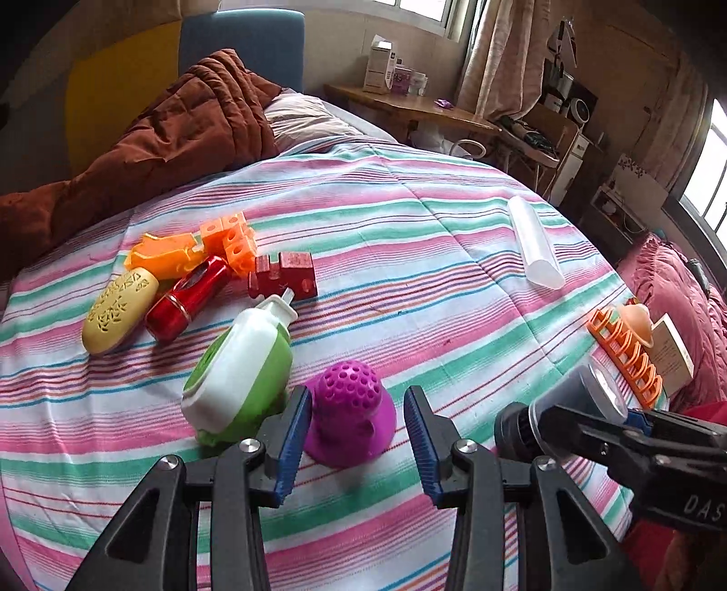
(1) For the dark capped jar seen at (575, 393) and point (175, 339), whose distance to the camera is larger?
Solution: point (175, 339)
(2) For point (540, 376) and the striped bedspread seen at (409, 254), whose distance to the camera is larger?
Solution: striped bedspread seen at (409, 254)
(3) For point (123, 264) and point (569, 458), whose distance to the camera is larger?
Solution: point (123, 264)
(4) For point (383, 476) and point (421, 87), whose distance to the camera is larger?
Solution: point (421, 87)
